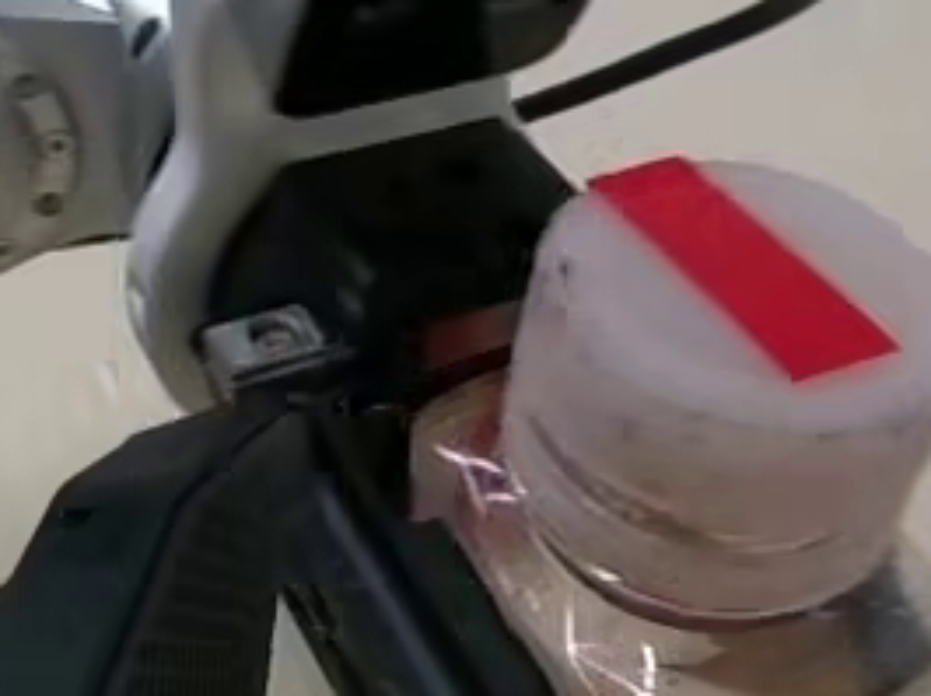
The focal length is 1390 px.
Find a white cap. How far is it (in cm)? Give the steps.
Location: (726, 487)
Opposite edges: (519, 333), (929, 450)
Span in the image = √((929 − 519)² + (450 − 333)²) = 426 px
Real span ≈ 3.9 cm
Distance from the camera = focal length × real span ÷ span in the image = 1390 × 3.9 ÷ 426 = 12.7 cm
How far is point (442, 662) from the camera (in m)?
0.14
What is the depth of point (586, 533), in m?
0.13
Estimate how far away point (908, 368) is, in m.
0.12
